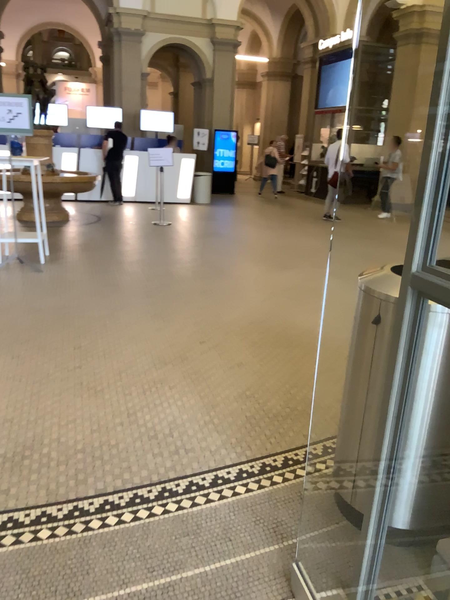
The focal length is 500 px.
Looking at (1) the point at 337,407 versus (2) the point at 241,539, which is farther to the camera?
(1) the point at 337,407

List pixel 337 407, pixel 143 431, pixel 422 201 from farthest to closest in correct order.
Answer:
1. pixel 337 407
2. pixel 143 431
3. pixel 422 201

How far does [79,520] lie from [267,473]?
0.85m

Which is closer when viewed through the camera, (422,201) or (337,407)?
(422,201)

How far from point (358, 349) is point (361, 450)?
1.51ft

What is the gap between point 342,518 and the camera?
6.78 ft

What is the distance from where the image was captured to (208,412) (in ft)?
9.24

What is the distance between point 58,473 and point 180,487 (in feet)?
1.82

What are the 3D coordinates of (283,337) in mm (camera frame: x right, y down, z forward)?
(458, 312, 3971)

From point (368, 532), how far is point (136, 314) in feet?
10.1

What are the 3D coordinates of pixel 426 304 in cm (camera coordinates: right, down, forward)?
(62, 2, 154)

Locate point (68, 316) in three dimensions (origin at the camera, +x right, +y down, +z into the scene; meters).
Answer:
(-1.32, 0.15, 4.16)

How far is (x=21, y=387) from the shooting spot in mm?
2988

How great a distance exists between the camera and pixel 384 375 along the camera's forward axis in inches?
62.6

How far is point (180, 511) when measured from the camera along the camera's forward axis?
2059mm

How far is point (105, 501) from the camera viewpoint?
6.84 feet

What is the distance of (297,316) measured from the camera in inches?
175

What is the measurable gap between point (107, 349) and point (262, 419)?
1.36 m

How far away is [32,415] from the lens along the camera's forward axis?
270cm

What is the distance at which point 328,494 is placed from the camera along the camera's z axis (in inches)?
86.8

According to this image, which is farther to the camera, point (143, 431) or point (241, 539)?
point (143, 431)

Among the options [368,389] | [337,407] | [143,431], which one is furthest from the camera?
[337,407]

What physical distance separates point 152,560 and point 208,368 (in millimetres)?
1653
